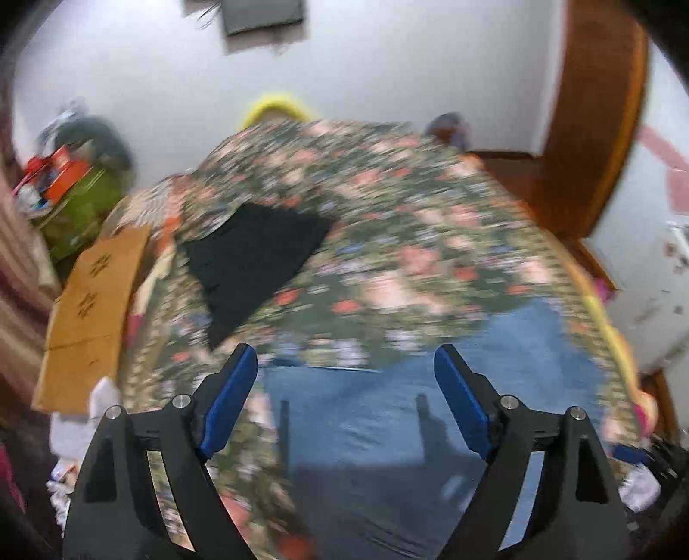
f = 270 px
Q1. Distance of the spot at x=511, y=219 from the lens? Reply in plain English.
A1. About 42 centimeters from the camera.

Q2. In terms of depth, which comes first from the camera: the black garment at pixel x=254, y=263 or the spot at x=566, y=204? Reply in plain English.
A2. It looks like the black garment at pixel x=254, y=263 is nearer.

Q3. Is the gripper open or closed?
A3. The gripper is open, with a wide gap between its two fingers.

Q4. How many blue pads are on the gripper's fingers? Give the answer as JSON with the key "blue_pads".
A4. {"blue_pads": 2}

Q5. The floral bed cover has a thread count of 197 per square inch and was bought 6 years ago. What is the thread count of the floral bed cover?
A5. The floral bed cover has a thread count of 197 per square inch.

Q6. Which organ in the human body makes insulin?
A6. The pancreas

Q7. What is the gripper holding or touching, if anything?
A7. The gripper doesn't appear to be holding anything; its fingers are over a blue cloth.

